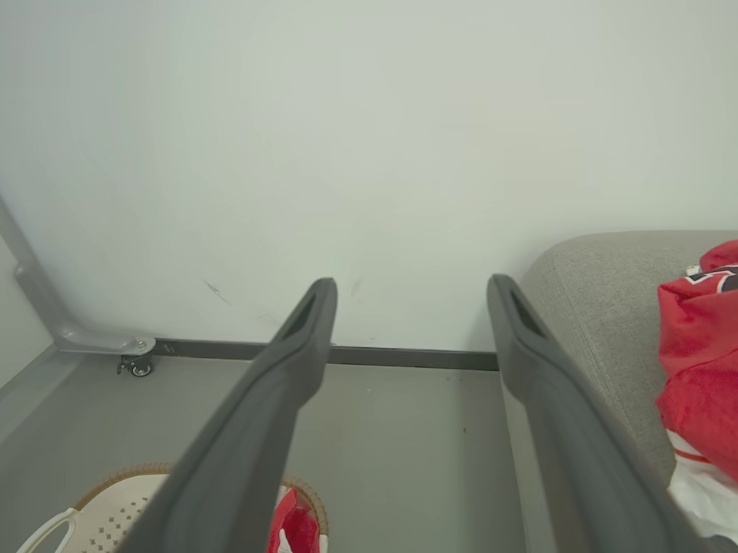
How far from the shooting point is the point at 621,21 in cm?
36.2

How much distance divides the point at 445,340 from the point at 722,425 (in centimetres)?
50.4

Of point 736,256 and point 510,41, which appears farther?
point 510,41

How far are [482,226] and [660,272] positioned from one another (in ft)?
0.763

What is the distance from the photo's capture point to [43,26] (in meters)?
0.482

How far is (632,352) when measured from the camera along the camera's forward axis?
0.920 ft

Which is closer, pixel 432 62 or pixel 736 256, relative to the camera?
pixel 736 256

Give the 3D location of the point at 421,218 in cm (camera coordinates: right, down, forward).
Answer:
(7.7, -8.4, 54.1)

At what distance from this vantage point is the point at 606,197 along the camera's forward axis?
0.470m

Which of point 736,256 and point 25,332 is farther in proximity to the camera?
point 25,332

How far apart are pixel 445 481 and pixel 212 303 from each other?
50.4 centimetres

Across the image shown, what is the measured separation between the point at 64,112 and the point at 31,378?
0.503 m

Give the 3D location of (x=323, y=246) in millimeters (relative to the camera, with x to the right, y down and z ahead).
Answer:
(-70, -49, 603)

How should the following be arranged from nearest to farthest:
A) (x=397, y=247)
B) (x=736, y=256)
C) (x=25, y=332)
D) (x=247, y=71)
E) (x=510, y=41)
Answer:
(x=736, y=256), (x=510, y=41), (x=247, y=71), (x=397, y=247), (x=25, y=332)

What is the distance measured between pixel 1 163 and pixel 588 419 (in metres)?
0.868

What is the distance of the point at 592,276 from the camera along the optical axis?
1.205 ft

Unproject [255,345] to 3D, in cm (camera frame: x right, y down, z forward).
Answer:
(-22.1, 13.4, 76.1)

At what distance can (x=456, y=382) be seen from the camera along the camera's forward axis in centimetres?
69.9

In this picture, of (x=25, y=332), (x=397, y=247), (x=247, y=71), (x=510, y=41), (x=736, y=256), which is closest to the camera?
(x=736, y=256)

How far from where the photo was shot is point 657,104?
397 mm

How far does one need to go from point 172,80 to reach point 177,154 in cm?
10.2

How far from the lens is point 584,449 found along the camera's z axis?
0.194 ft

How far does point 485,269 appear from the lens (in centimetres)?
56.8
